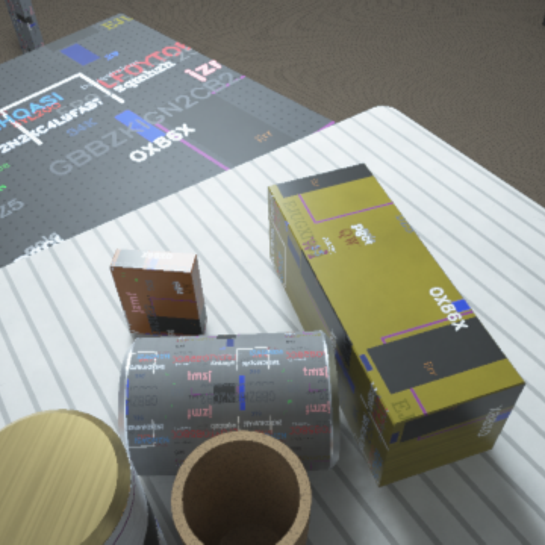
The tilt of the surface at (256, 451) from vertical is 1°.
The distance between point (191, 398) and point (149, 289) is 10.0 centimeters.
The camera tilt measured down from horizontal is 48°.
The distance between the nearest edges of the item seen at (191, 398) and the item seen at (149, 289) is 3.3 centimeters.
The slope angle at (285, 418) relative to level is 44°.
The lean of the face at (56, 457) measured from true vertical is 90°.
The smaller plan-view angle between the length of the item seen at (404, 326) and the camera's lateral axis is 71°.
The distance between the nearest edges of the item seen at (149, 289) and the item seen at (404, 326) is 5.9 centimeters.
